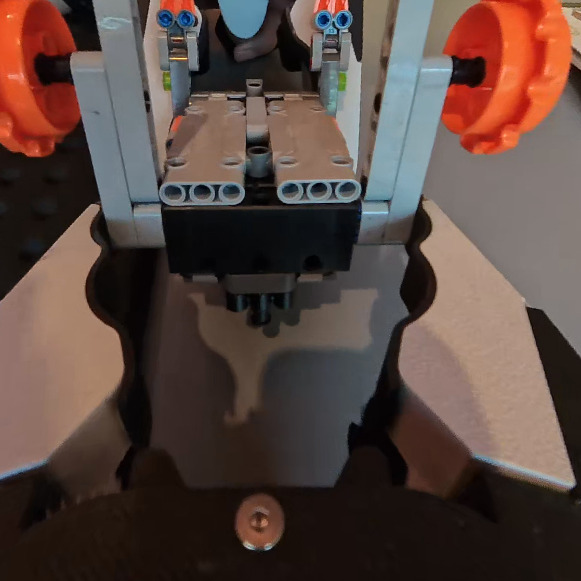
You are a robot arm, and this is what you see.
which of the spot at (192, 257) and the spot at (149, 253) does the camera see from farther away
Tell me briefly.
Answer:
The spot at (149, 253), by depth.
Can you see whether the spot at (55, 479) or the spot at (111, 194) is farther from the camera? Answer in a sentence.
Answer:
That's the spot at (111, 194).
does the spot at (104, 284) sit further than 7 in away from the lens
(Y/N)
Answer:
N
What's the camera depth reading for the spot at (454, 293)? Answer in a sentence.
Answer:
The camera is 3.7 in from the spot at (454, 293).
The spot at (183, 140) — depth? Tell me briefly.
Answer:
Estimated at 5.0 in.
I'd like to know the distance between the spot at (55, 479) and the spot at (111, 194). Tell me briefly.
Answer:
Somewhere around 2.8 in.
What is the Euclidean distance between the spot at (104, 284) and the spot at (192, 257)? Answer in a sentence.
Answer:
The distance is about 1.1 in.
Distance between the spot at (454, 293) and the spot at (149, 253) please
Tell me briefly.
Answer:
Looks like 5.7 in.
